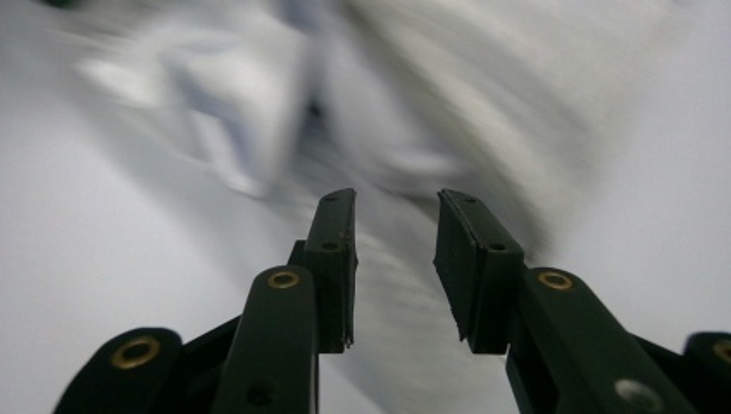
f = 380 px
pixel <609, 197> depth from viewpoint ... 19 cm.
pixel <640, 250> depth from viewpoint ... 18 cm.
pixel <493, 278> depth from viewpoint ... 8 cm.
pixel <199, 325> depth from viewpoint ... 15 cm.
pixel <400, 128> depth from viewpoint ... 16 cm.
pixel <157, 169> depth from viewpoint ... 17 cm.
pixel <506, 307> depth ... 8 cm.
